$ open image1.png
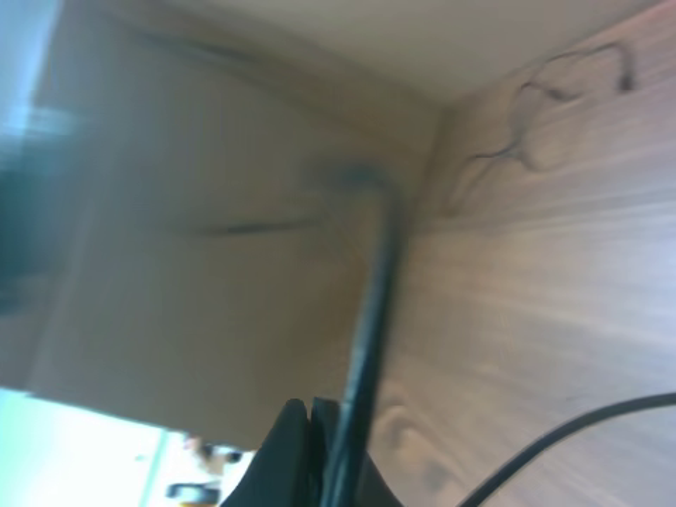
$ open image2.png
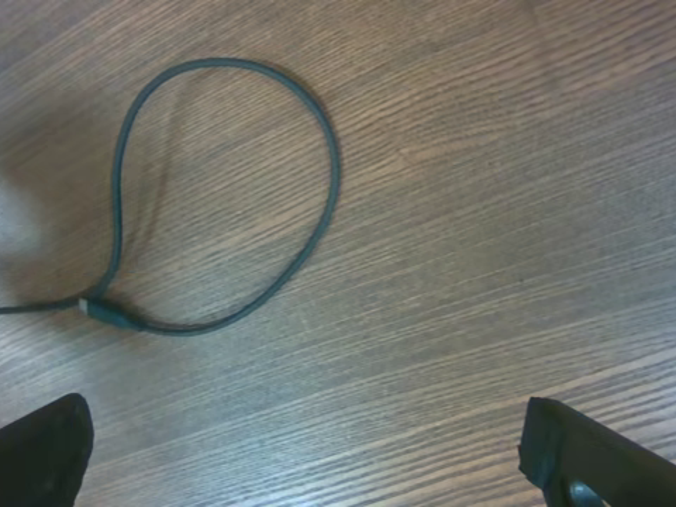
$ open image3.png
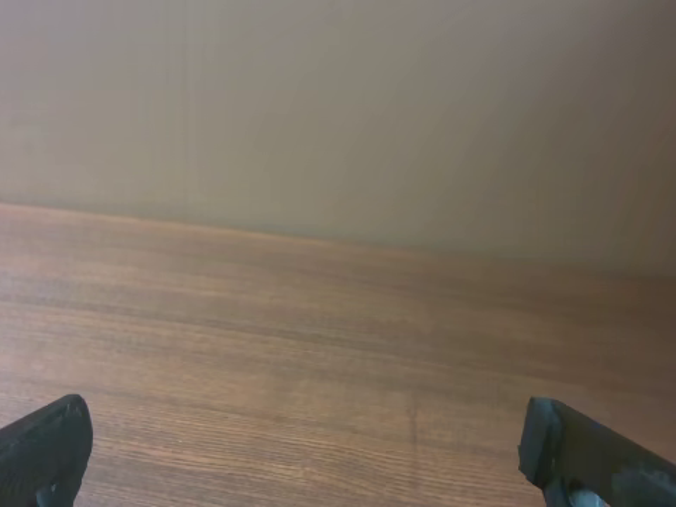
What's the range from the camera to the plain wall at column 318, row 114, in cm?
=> 58cm
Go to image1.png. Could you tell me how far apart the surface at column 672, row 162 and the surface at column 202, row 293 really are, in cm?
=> 72cm
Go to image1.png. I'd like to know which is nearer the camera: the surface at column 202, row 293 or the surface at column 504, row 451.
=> the surface at column 504, row 451
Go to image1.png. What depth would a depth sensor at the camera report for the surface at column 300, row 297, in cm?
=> 90cm
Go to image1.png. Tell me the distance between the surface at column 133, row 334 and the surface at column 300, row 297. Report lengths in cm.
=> 32cm
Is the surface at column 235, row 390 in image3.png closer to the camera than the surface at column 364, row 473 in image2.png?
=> no
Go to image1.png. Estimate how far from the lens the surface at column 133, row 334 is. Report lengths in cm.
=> 81cm
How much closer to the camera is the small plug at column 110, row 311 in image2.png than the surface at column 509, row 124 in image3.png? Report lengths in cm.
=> 32cm
